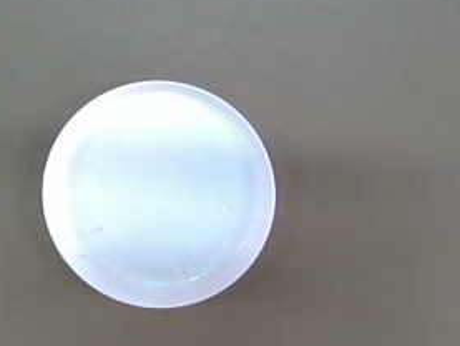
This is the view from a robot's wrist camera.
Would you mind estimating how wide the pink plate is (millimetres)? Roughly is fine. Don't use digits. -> one hundred eighty-four millimetres
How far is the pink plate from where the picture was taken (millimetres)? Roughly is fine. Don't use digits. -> five hundred twenty-three millimetres
